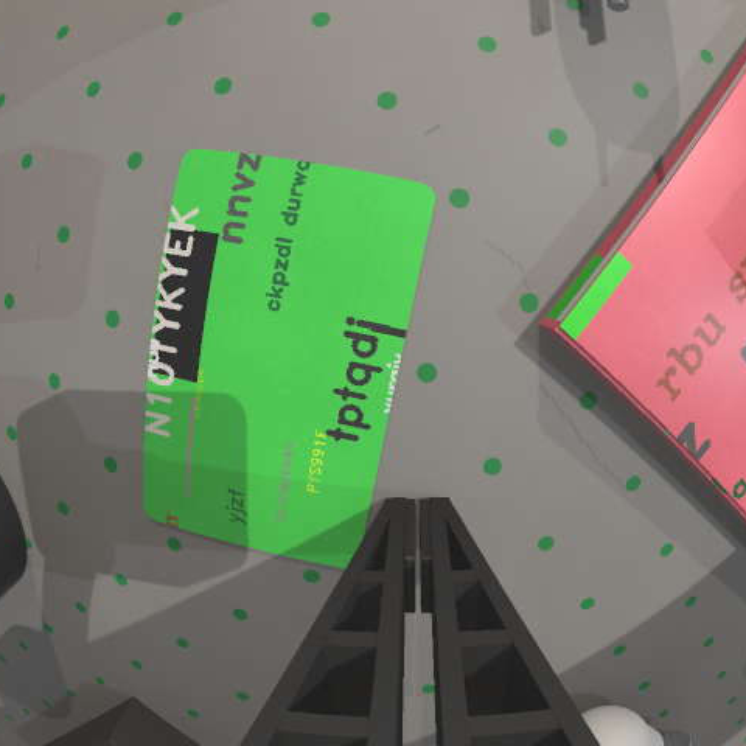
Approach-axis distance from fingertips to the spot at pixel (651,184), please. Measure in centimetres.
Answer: About 0.5 centimetres
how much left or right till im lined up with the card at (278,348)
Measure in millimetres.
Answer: 28 millimetres left
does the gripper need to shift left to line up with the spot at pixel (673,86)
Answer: No
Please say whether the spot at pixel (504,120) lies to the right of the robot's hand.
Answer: Yes
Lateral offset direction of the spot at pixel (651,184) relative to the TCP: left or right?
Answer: Right
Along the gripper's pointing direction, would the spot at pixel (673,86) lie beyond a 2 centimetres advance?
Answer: No
